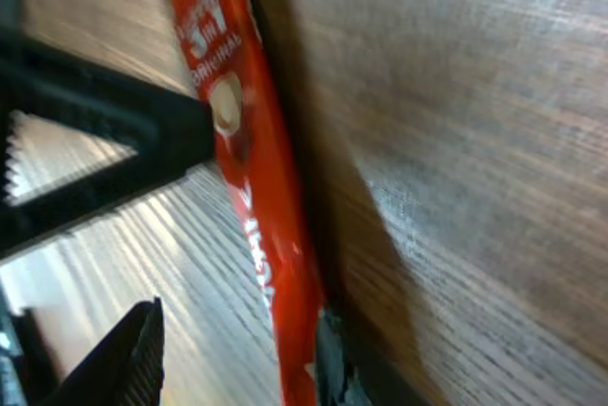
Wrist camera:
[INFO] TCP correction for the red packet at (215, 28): 1 cm to the left, 4 cm up.
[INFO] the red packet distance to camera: 15 cm.
